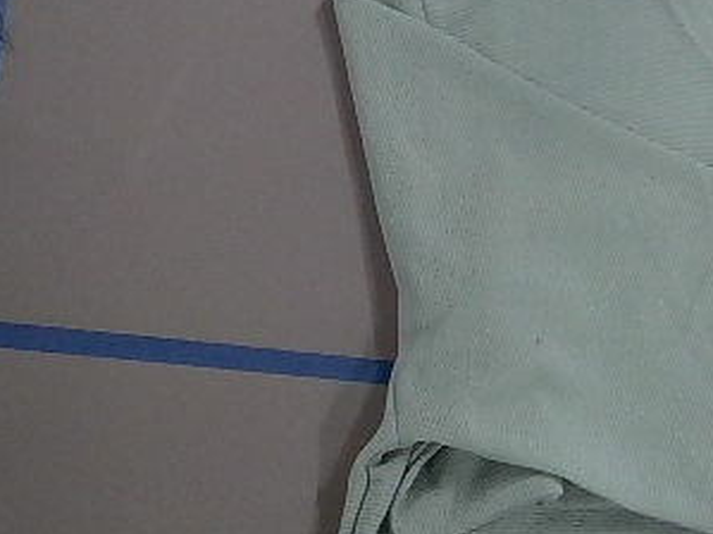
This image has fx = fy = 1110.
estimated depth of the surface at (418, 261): 464 millimetres
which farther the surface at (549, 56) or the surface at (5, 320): the surface at (549, 56)
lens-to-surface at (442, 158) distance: 482 millimetres
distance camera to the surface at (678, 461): 467 millimetres
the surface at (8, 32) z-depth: 448 millimetres
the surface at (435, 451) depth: 422 millimetres
